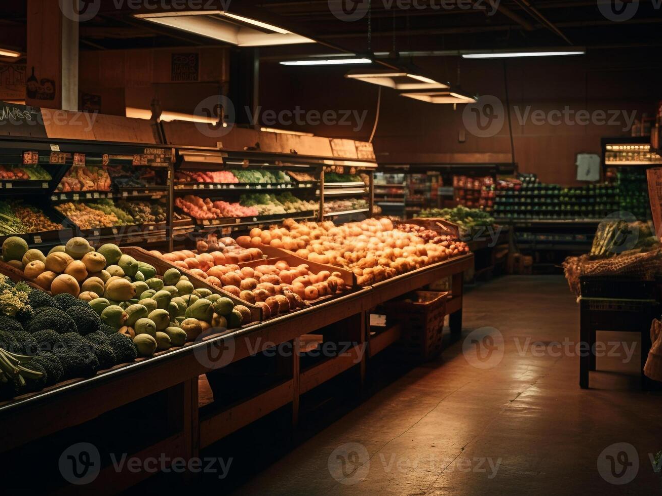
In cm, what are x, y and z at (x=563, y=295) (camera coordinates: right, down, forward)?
(348, 71, 1218)

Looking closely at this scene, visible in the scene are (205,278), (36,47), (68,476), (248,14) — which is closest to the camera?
(68,476)

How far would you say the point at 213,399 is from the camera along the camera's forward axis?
18.5 feet

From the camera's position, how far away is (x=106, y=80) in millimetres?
10424

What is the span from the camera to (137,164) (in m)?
6.25

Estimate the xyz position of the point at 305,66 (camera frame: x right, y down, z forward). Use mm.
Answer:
(-558, -3911, 17413)

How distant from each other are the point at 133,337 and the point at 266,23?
6.07 feet

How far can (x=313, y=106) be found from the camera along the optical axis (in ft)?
58.3

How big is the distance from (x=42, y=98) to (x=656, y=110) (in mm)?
12573

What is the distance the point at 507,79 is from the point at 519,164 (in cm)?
174

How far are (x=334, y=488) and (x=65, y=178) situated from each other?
3275 mm

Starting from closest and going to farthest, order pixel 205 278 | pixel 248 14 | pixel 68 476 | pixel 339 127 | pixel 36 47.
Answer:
pixel 68 476
pixel 248 14
pixel 205 278
pixel 36 47
pixel 339 127

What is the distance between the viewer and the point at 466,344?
8.48 meters

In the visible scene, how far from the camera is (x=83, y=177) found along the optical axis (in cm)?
627

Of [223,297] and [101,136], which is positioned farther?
[101,136]

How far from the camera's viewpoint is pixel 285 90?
17.4 m

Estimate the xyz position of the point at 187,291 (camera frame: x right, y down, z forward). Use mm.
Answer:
(-853, 257, 4777)

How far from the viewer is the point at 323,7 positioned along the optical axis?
1065 centimetres

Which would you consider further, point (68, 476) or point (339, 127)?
point (339, 127)

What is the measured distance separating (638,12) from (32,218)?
9.04 m

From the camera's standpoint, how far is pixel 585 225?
15.0m

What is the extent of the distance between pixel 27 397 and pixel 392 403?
11.6ft

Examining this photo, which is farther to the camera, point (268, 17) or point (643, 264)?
point (643, 264)
